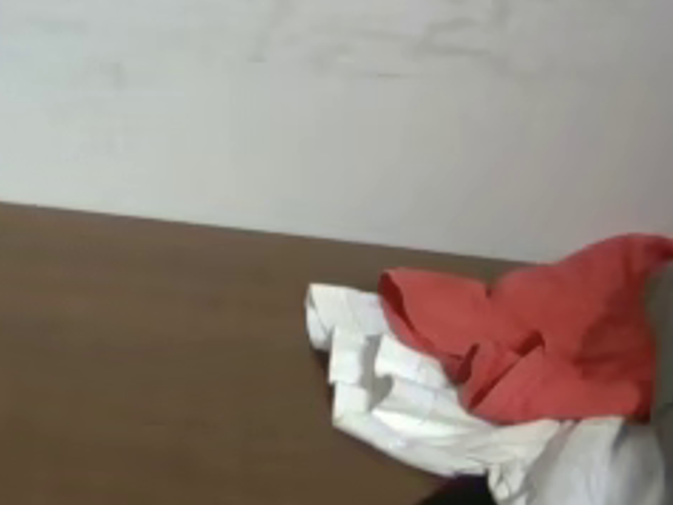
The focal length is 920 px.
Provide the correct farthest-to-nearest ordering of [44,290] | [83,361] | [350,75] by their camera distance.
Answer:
[350,75] > [44,290] > [83,361]

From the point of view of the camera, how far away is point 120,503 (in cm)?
36.2

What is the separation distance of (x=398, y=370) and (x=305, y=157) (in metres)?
0.200

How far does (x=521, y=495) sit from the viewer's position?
393 mm

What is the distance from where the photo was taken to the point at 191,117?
60.0 centimetres

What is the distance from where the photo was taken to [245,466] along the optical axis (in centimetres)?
40.0

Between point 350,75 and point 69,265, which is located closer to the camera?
point 69,265

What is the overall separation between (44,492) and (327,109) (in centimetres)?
33.1

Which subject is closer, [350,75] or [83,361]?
[83,361]

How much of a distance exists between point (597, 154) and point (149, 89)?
11.26 inches

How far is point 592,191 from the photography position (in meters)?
0.645

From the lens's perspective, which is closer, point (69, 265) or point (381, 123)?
point (69, 265)

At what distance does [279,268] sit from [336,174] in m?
0.081

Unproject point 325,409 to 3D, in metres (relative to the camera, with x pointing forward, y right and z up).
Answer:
(0.451, -0.007, -0.076)

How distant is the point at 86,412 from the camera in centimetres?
41.3

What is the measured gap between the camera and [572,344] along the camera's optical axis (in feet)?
1.701

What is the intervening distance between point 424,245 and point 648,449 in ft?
0.841

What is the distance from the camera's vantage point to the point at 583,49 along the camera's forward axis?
605 mm

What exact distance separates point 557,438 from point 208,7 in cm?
32.2

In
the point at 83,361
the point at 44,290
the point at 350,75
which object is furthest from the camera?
the point at 350,75

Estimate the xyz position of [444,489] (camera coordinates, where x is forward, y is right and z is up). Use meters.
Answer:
(0.408, 0.044, -0.101)

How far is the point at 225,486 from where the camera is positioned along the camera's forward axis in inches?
15.16

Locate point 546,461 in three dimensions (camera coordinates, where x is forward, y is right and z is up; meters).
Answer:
(0.414, 0.085, -0.088)
